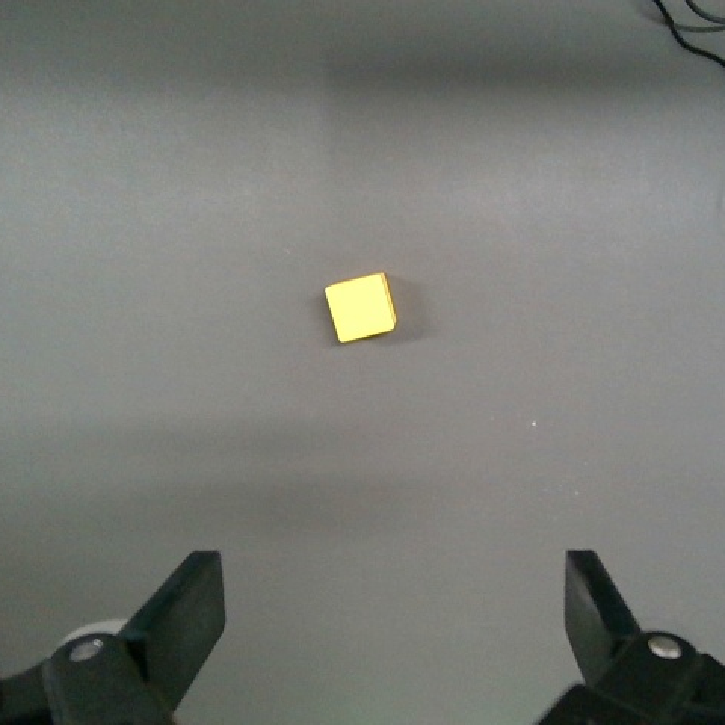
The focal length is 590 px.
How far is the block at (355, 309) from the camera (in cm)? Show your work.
Physical size ≈ 5.8 cm
Edges: (329, 316), (394, 300)
Size in pixels = sqrt((394 - 329)^2 + (316 - 300)^2) = 67 px
Distance = focal length * physical size / size in pixels = 590 * 5.8 / 67 = 51.1 cm
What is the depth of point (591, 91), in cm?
52.7
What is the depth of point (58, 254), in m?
0.551
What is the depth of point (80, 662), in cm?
10.2
